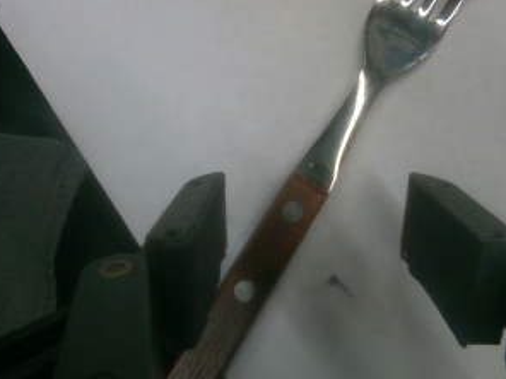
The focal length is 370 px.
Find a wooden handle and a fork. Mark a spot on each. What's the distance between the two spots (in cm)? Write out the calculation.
Wooden handle: pixel (262, 260), depth: about 11.0 cm
Fork: pixel (411, 16), depth: about 12.1 cm
Offset across the image: about 9.1 cm
Depth offset = 12.1 - 11.0 = 1.1 cm
Distance = sqrt(offset across the image^2 + depth offset^2) = sqrt(9.1^2 + 1.1^2) = 9.2 cm
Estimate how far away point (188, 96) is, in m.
0.125
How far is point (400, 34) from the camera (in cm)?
12.0
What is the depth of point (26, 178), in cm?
17.8
